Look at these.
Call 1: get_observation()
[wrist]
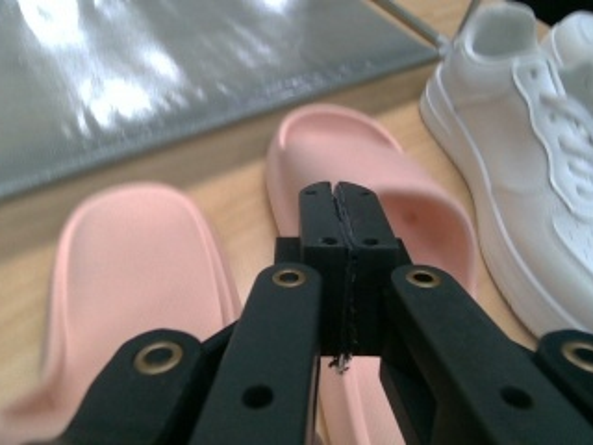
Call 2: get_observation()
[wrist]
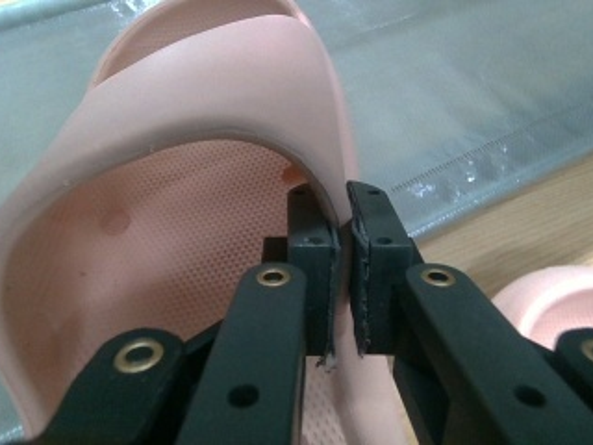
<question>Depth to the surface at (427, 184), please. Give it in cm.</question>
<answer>19.8</answer>
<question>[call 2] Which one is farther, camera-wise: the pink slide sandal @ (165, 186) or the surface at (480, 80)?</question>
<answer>surface at (480, 80)</answer>
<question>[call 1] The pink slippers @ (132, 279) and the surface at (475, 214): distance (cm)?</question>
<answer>24.4</answer>
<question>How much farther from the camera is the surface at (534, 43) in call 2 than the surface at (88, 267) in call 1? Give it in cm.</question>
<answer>4.2</answer>
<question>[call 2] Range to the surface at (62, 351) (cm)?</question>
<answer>10.8</answer>
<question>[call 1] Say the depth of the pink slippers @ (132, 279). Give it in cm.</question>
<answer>20.8</answer>
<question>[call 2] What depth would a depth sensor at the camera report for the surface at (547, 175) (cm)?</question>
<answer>20.1</answer>
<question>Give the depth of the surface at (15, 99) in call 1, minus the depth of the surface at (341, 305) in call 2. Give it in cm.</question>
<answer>21.3</answer>
